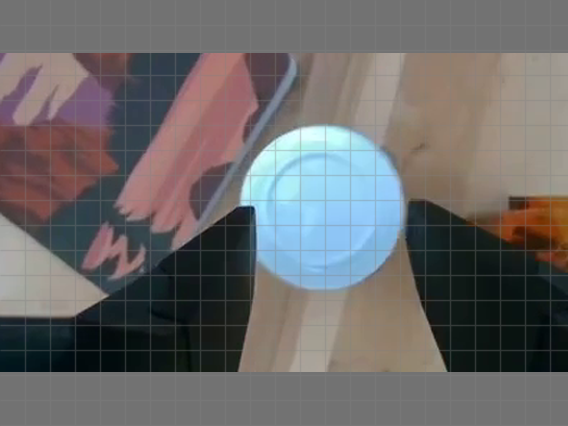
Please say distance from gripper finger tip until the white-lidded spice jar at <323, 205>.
about 19 mm

